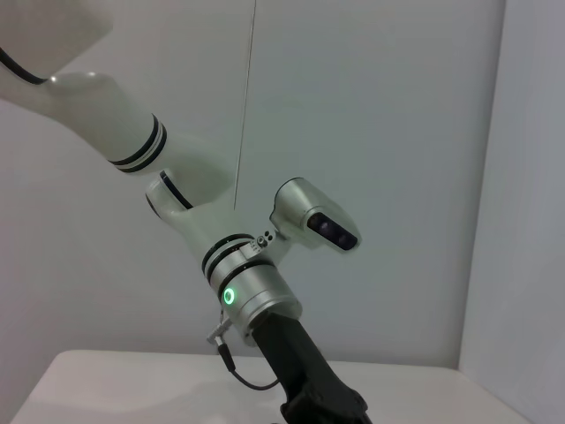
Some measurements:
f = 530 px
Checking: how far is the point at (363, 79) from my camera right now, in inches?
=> Approx. 30.3 inches
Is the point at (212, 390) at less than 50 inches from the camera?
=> Yes
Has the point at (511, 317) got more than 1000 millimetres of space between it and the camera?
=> No
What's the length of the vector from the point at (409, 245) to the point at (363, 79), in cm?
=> Approx. 25.9 centimetres
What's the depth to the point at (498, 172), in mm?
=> Approx. 778 millimetres
